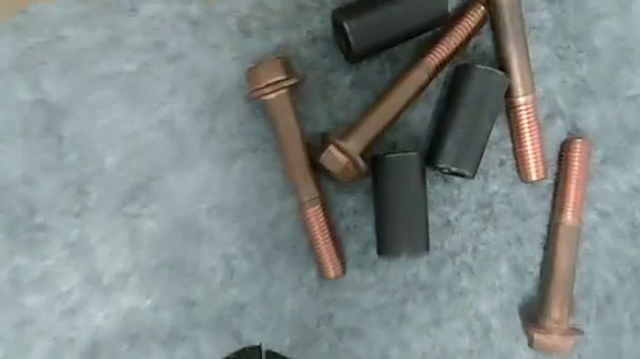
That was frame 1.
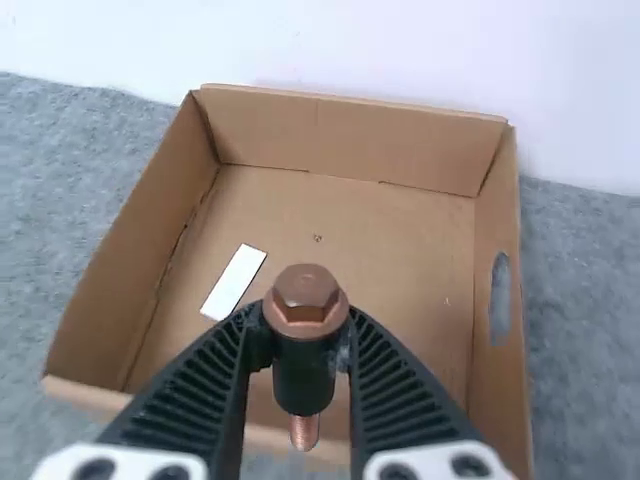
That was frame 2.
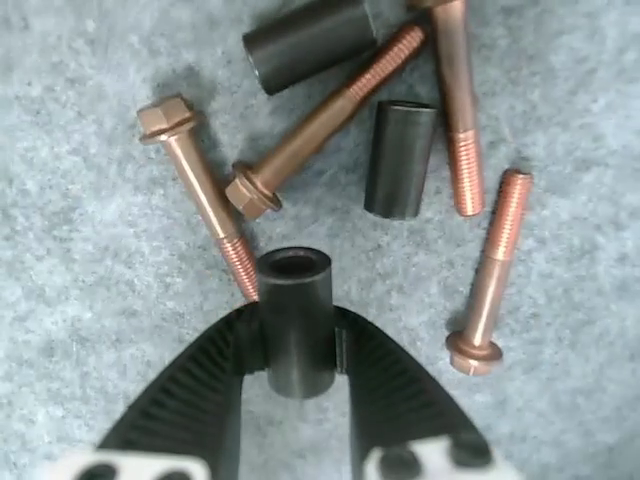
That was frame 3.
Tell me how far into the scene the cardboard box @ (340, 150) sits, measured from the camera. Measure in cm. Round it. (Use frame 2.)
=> Close to 30cm.
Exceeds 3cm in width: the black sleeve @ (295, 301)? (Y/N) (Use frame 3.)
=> N
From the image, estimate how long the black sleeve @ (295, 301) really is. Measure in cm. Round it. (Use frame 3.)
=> That's around 4cm.
